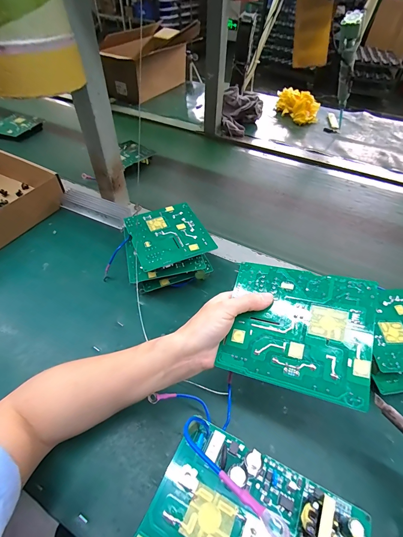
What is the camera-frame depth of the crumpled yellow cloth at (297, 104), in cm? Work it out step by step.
Edge pixels: (276, 101), (318, 111)
Real size across the view ~ 15.0 cm
Apparent size = sqrt((318 - 276)**2 + (111 - 101)**2) = 43 px
Focal length ~ 270 px
Depth = focal length * real size / apparent size = 270 * 15.0 / 43 = 94.2 cm
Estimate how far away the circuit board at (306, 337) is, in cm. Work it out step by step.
Edge pixels: (220, 344), (370, 383)
Real size across the view ~ 14.9 cm
Apparent size = sqrt((370 - 220)**2 + (383 - 344)**2) = 155 px
Depth = focal length * real size / apparent size = 270 * 14.9 / 155 = 26.0 cm
